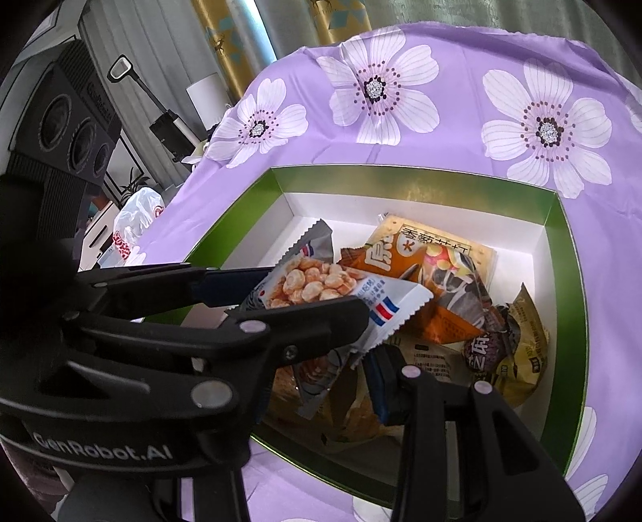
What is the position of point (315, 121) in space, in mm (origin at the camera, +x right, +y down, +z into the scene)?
(-12, -286, 441)

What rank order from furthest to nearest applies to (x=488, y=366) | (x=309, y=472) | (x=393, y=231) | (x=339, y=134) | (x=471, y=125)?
(x=339, y=134) > (x=471, y=125) > (x=393, y=231) > (x=488, y=366) > (x=309, y=472)

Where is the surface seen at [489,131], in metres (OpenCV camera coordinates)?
(0.249, -0.195, 0.265)

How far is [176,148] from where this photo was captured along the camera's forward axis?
1039mm

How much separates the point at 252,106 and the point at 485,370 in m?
0.64

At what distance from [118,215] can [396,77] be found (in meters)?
0.86

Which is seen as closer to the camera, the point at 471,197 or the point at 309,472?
the point at 309,472

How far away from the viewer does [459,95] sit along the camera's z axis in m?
0.27

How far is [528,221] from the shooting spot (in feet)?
0.46

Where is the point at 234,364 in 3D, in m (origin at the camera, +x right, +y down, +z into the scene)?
(-0.020, 0.024, 0.051)

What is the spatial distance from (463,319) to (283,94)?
0.54m

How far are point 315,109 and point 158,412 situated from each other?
0.52 m

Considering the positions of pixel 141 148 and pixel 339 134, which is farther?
pixel 141 148

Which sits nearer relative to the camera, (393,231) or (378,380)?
(378,380)

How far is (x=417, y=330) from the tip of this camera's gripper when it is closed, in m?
0.05

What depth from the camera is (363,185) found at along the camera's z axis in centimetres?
20.5

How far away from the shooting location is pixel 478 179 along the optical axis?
14.5 cm

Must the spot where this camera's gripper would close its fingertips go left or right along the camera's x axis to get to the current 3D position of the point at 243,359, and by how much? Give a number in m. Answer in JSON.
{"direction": "left", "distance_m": 0.020}

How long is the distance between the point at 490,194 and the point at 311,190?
16.5 cm

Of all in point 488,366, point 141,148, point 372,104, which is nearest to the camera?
point 488,366

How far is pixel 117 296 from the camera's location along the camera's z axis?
0.258 feet

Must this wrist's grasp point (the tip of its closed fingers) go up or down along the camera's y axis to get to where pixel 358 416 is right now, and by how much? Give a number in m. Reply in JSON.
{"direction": "down", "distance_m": 0.041}

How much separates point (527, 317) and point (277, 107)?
56.3 cm

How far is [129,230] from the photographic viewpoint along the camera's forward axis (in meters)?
0.60

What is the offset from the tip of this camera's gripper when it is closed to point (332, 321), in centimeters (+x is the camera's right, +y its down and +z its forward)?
(0.2, -1.7, -5.0)

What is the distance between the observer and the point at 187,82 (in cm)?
92.2

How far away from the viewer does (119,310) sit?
0.08 m
